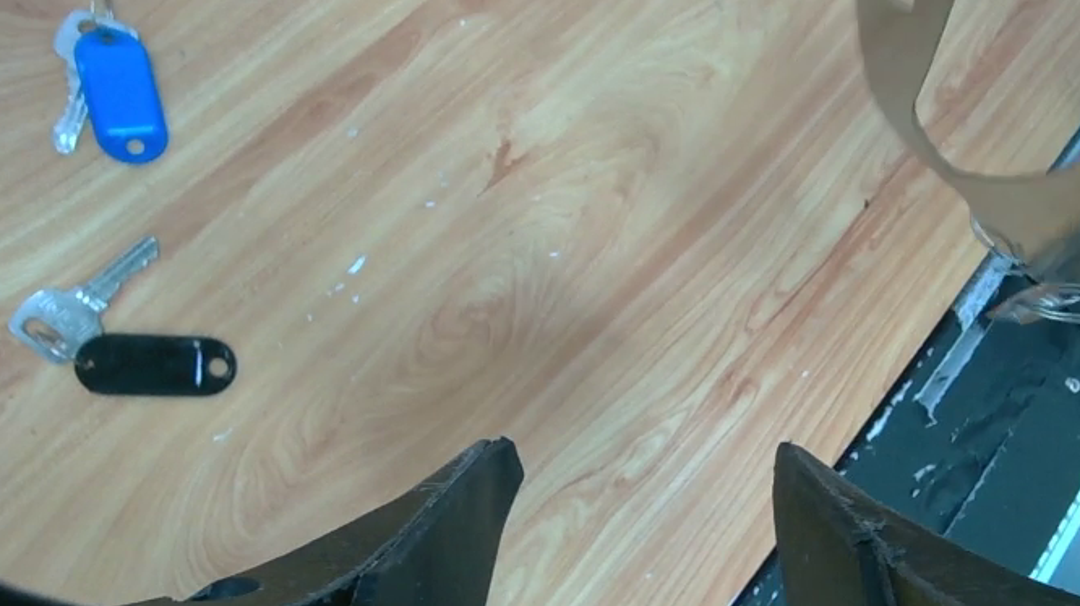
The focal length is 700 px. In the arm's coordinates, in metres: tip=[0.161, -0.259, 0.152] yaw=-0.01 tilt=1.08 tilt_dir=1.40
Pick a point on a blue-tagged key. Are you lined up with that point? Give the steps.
Blue-tagged key: at (122, 101)
Where the gripper would land, going straight down: (533, 473)
Offset right in the picture ≈ -0.155 m
Offset up in the picture ≈ 0.128 m
Picture right, in the arm's axes = (cos(yaw), sin(yaw)) = (cos(-0.01), sin(-0.01)) = (1.000, -0.010)
Picture up, in the arm's axes = (-sin(yaw), cos(yaw)) = (0.010, 1.000)
Move = offset right × picture right + offset up × picture up = -0.155 × (1.000, -0.010) + 0.128 × (0.010, 1.000) = (-0.154, 0.130) m
Target = tip + move = (0.161, -0.259) + (-0.154, 0.130) = (0.007, -0.129) m
Distance to move = √((-0.154)² + 0.130²) = 0.202 m
Lined up (within 0.02 m)? 0.202 ≥ 0.02, so no
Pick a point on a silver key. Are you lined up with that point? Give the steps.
Silver key: at (55, 321)
Where the gripper would land, going straight down: (533, 473)
Offset right in the picture ≈ -0.167 m
Offset up in the picture ≈ 0.047 m
Picture right, in the arm's axes = (cos(yaw), sin(yaw)) = (cos(-0.01), sin(-0.01)) = (1.000, -0.010)
Picture up, in the arm's axes = (-sin(yaw), cos(yaw)) = (0.010, 1.000)
Move = offset right × picture right + offset up × picture up = -0.167 × (1.000, -0.010) + 0.047 × (0.010, 1.000) = (-0.167, 0.049) m
Target = tip + move = (0.161, -0.259) + (-0.167, 0.049) = (-0.006, -0.210) m
Distance to move = √((-0.167)² + 0.049²) = 0.174 m
Lined up (within 0.02 m)? 0.174 ≥ 0.02, so no
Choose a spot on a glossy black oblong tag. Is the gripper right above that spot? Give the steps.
Glossy black oblong tag: at (132, 365)
Where the gripper would land, going straight down: (533, 473)
Offset right in the picture ≈ -0.142 m
Offset up in the picture ≈ 0.034 m
Picture right, in the arm's axes = (cos(yaw), sin(yaw)) = (cos(-0.01), sin(-0.01)) = (1.000, -0.010)
Picture up, in the arm's axes = (-sin(yaw), cos(yaw)) = (0.010, 1.000)
Move = offset right × picture right + offset up × picture up = -0.142 × (1.000, -0.010) + 0.034 × (0.010, 1.000) = (-0.142, 0.035) m
Target = tip + move = (0.161, -0.259) + (-0.142, 0.035) = (0.019, -0.224) m
Distance to move = √((-0.142)² + 0.035²) = 0.146 m
Lined up (within 0.02 m)? 0.146 ≥ 0.02, so no
